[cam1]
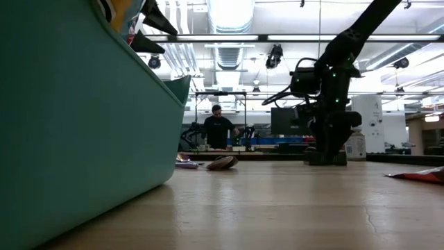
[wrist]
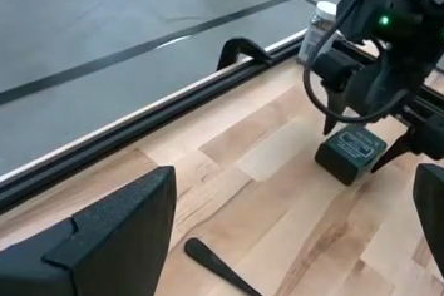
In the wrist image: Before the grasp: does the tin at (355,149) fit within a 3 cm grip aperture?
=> no
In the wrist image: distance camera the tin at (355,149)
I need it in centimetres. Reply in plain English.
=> The camera is 50.9 cm from the tin at (355,149).
